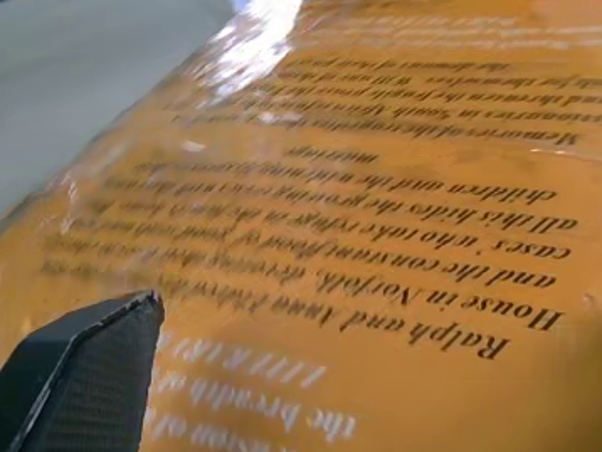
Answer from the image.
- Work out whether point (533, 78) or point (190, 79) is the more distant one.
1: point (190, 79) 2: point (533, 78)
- 1
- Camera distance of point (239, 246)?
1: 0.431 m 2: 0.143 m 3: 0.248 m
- 2
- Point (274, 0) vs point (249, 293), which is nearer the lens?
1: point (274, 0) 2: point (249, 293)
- 2
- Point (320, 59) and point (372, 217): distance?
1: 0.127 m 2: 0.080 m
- 2
